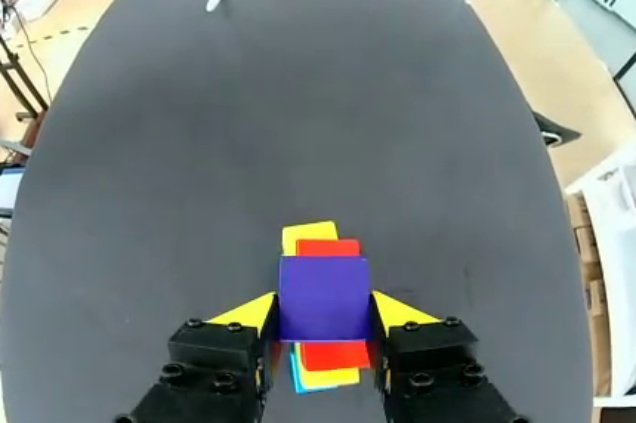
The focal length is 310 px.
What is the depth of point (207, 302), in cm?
22.6
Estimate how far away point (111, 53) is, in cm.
32.6
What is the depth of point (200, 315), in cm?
22.0
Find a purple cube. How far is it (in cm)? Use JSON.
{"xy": [323, 290], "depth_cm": 12.6}
